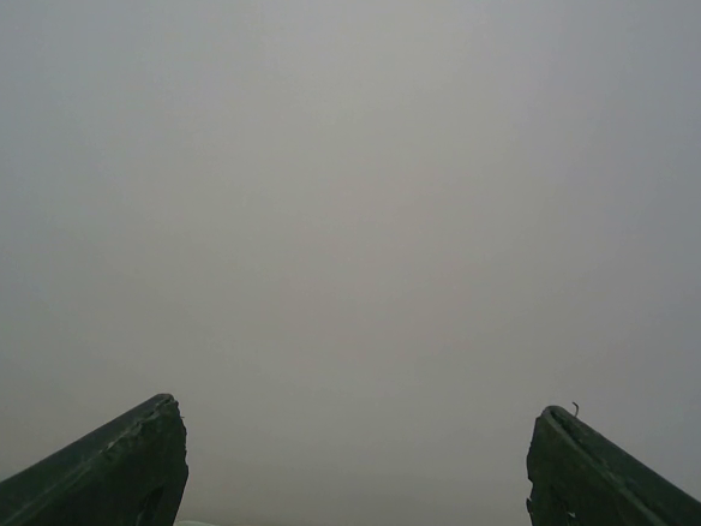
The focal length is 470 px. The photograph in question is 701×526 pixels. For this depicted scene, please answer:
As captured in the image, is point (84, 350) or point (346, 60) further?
point (84, 350)

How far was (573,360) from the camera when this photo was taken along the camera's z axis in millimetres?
487

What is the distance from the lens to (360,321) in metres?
0.53

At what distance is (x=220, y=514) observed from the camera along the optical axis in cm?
61.5

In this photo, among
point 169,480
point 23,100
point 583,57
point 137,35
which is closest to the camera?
point 169,480

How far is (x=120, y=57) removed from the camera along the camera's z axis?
1.751ft

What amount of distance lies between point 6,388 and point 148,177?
1.242 ft

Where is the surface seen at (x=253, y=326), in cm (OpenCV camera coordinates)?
(-11.4, 7.4, 55.6)

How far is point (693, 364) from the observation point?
464mm

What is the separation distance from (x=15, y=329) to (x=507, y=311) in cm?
63.2

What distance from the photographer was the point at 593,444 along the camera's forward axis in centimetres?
7.9

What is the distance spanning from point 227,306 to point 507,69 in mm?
398

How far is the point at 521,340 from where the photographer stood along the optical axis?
0.49 metres

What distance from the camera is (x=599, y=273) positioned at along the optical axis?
0.47 meters

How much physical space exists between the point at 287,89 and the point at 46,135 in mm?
313

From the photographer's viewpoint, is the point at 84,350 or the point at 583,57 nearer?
the point at 583,57

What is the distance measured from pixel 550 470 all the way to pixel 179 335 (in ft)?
1.81

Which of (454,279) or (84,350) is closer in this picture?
(454,279)

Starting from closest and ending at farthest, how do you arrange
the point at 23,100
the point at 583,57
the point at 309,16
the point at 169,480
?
the point at 169,480
the point at 583,57
the point at 309,16
the point at 23,100

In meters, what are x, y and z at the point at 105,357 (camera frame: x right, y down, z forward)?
(-0.318, 0.122, 0.608)

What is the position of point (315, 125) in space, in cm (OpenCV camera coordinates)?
(-3.8, -14.7, 50.1)

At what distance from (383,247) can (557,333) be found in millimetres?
203

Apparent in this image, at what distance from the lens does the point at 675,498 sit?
6.4 cm
